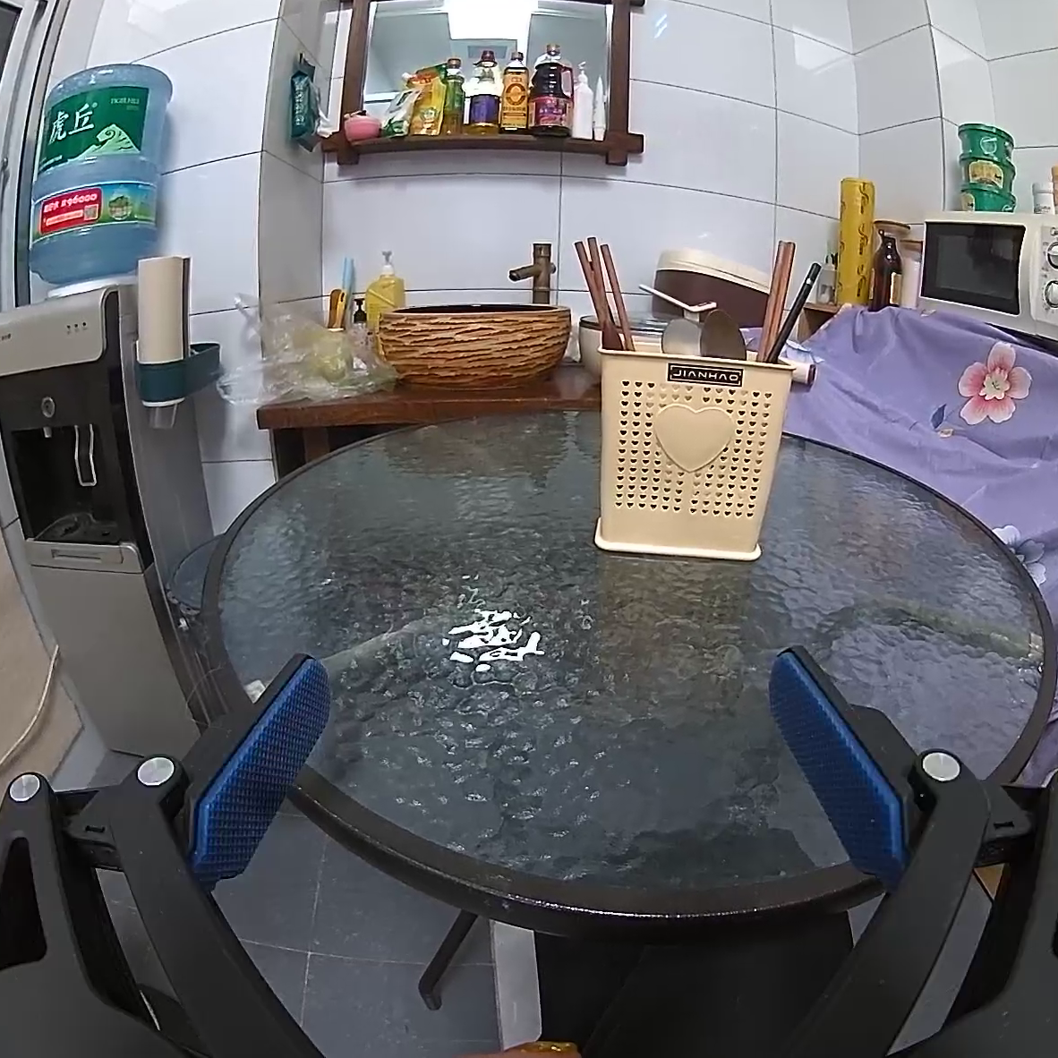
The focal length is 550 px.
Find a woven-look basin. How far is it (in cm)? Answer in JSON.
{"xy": [473, 345], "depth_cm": 92.0}
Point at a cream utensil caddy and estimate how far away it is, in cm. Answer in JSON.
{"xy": [683, 452], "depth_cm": 39.0}
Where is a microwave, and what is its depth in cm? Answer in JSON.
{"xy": [992, 271], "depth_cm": 77.2}
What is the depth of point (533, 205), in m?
1.218
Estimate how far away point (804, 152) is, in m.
1.211
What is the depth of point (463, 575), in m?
0.393
